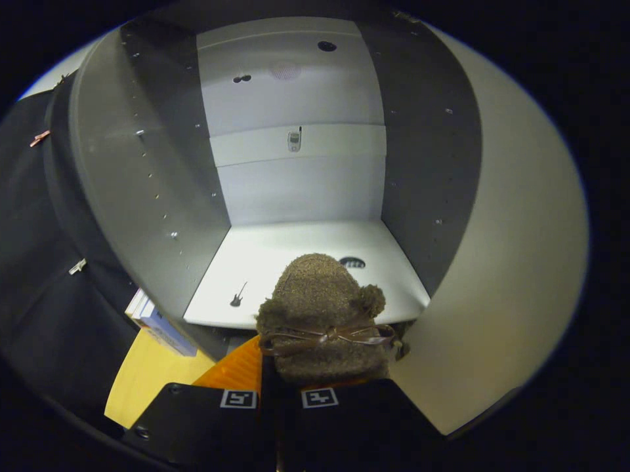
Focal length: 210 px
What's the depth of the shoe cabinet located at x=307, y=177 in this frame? 41.5cm
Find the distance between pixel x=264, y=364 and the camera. 8.9cm
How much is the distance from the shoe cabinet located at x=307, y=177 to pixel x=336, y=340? 37.4cm
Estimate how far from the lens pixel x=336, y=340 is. 9.7cm
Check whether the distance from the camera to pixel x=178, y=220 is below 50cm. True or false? true
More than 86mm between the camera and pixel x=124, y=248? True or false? true
